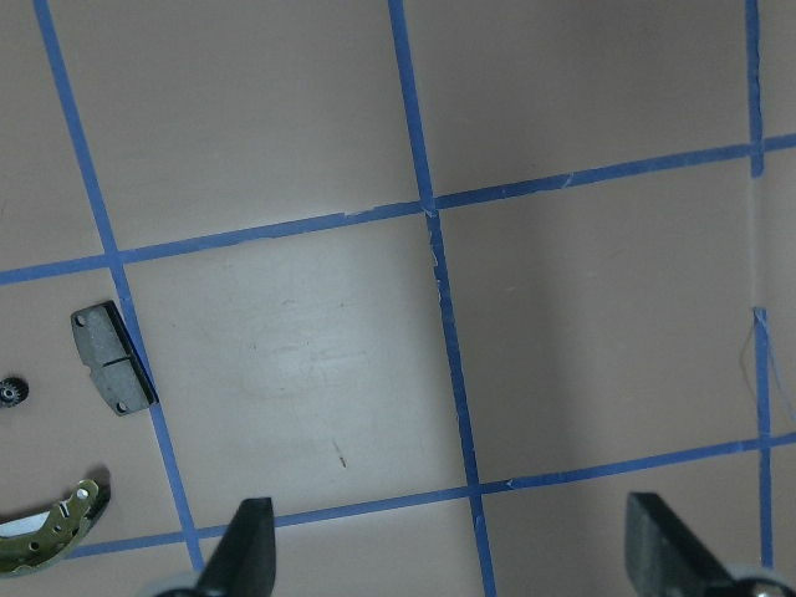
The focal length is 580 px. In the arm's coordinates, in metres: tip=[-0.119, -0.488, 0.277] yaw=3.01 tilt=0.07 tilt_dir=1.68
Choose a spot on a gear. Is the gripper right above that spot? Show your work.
Gear: pixel (13, 386)
Going straight down, the gripper lands at: (413, 306)
Offset right in the picture ≈ -0.313 m
Offset up in the picture ≈ -0.054 m
Picture right, in the arm's axes = (cos(yaw), sin(yaw)) = (cos(3.01), sin(3.01)) = (-0.991, 0.131)
Picture up, in the arm's axes = (-sin(yaw), cos(yaw)) = (-0.131, -0.991)
Move = offset right * picture right + offset up * picture up = -0.313 * (-0.991, 0.131) + (-0.054) * (-0.131, -0.991) = (0.317, 0.013) m
Target = tip + move = (-0.119, -0.488) + (0.317, 0.013) = (0.198, -0.475) m
Length of the move = sqrt(0.317^2 + 0.013^2) = 0.317 m
Lined up (within 0.02 m)? 0.317 >= 0.02, so no
